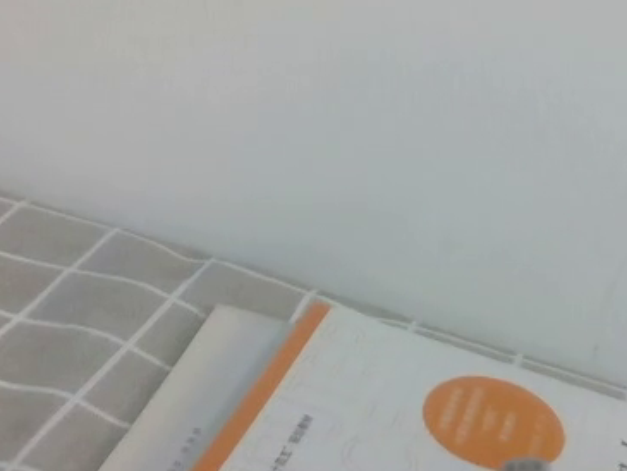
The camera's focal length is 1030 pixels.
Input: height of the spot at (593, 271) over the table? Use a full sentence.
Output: Relative to the table, the height of the spot at (593, 271) is 42 millimeters.
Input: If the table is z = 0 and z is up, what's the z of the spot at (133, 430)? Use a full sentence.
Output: The spot at (133, 430) is 0 millimeters above the table.
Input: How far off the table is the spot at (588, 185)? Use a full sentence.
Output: The spot at (588, 185) is 78 millimeters above the table.
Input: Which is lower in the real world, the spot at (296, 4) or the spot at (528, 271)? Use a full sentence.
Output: The one that's lower is the spot at (528, 271).
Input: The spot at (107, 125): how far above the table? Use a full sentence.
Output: Measured up from the table, the spot at (107, 125) is at 46 millimeters.
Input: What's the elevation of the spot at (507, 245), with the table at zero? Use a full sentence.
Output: The spot at (507, 245) is 43 millimeters above the table.
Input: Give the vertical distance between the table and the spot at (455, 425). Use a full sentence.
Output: The spot at (455, 425) is 21 millimeters above the table.
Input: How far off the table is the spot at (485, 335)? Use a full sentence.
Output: Relative to the table, the height of the spot at (485, 335) is 0 millimeters.
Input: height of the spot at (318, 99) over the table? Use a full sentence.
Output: The spot at (318, 99) is 84 millimeters above the table.
